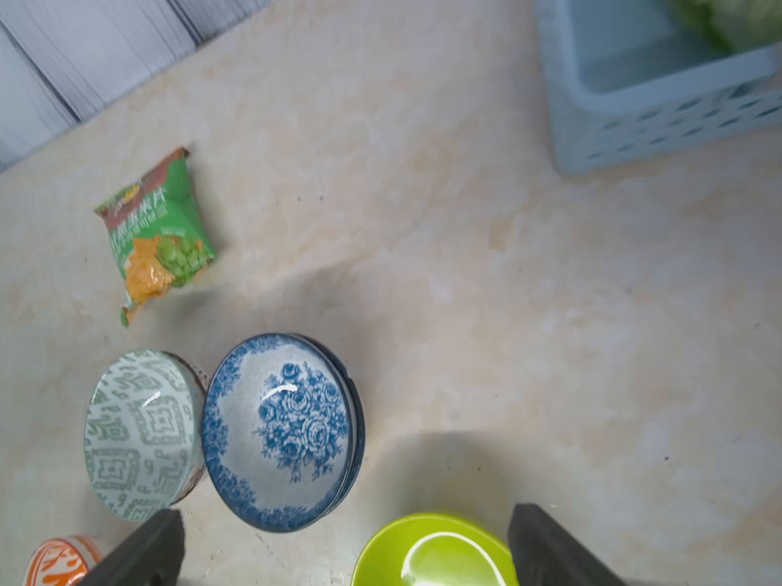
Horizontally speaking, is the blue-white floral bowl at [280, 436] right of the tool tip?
no
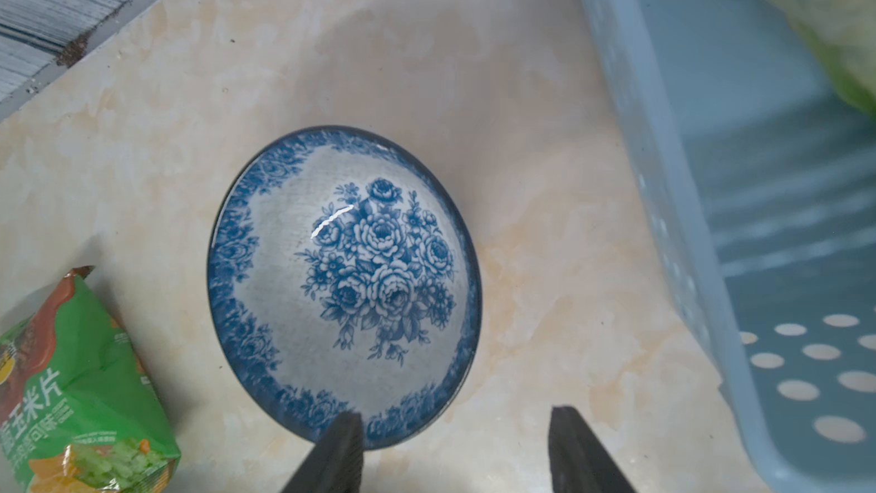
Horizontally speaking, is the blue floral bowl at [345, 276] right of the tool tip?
no
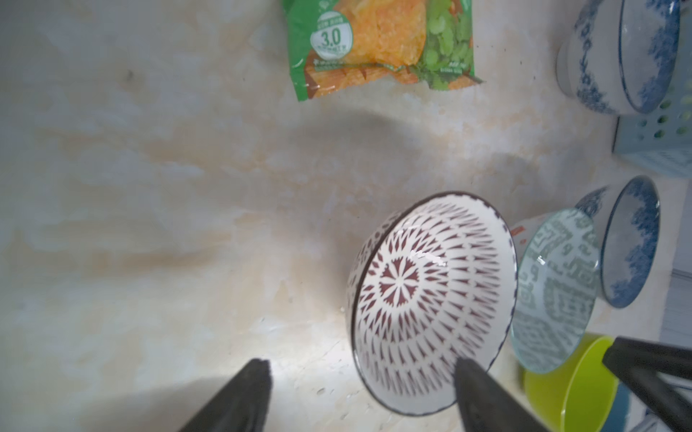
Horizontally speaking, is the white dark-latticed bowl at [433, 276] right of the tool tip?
yes
